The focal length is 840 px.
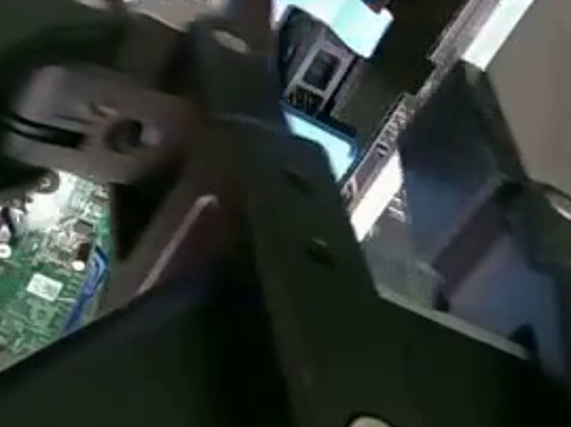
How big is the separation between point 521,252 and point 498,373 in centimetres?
2.4

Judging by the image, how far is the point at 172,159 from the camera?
10.7 centimetres

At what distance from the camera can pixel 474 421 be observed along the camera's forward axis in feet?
0.272

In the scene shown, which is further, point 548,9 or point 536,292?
point 548,9

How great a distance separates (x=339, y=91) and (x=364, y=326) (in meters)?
0.097

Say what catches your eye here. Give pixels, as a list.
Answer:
- blue bracket [318, 138]

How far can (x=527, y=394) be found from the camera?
0.090m

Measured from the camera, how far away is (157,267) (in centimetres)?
10.1

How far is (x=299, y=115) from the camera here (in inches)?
6.57

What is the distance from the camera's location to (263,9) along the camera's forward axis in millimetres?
121

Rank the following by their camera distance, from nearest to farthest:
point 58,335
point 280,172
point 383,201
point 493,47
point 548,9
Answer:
1. point 280,172
2. point 493,47
3. point 383,201
4. point 548,9
5. point 58,335

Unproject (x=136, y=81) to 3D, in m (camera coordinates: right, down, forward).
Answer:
(-0.019, -0.017, 0.108)

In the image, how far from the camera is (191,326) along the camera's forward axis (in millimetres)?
77

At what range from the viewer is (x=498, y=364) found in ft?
0.300

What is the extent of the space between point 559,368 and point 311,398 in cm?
3.4

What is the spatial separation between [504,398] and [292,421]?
3.1 centimetres

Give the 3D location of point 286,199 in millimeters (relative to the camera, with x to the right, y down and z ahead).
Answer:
(0, -2, 87)

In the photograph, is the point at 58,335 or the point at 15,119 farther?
the point at 58,335
